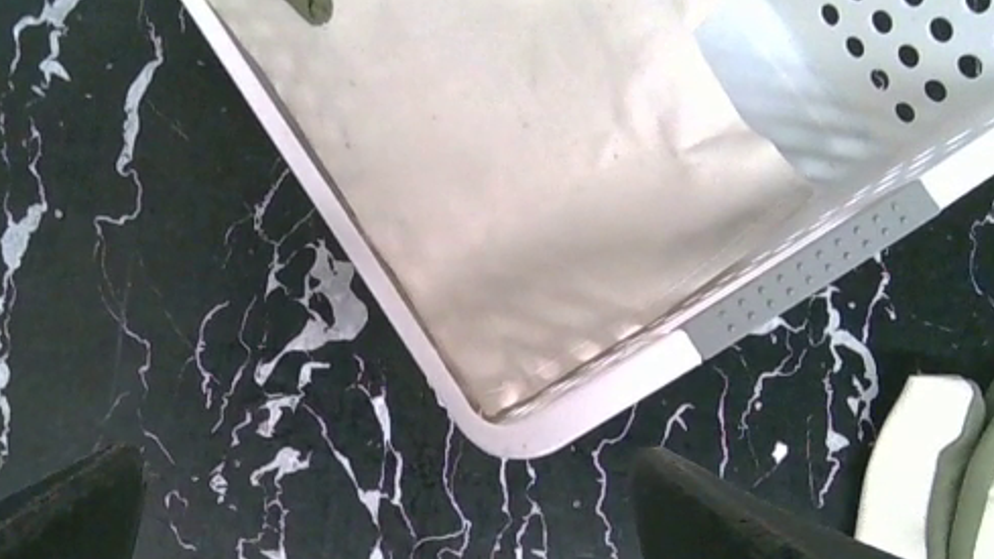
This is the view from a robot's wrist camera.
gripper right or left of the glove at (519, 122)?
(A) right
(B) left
(B)

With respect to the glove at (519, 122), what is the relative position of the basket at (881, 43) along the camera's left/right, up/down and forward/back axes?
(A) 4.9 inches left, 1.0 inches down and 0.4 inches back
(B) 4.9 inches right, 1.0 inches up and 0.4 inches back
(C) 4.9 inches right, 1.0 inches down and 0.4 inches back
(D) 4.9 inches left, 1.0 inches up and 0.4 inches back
(B)

